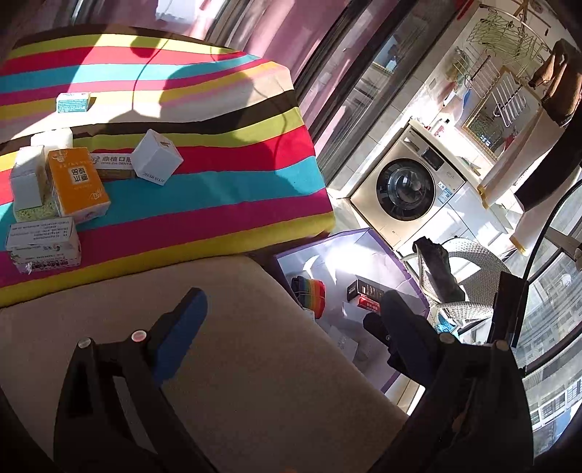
### depth from camera for the surface at x=131, y=89
A) 93.8 cm B) 52.2 cm C) 29.1 cm D) 168.4 cm
C)

### How far away from the viewer does the surface at x=172, y=273 sit?
A) 15.8 cm B) 66.0 cm C) 7.7 cm D) 32.3 cm
A)

### Determine the distance from the surface at x=131, y=89 to the surface at x=172, y=273.
A) 56.1 cm B) 28.3 cm C) 20.1 cm D) 39.9 cm
D)

### depth from camera for the surface at x=328, y=38
A) 68.8 cm B) 38.4 cm
A)

### From the camera, how far is the surface at x=291, y=172?
A) 36.9 cm B) 22.5 cm
A)

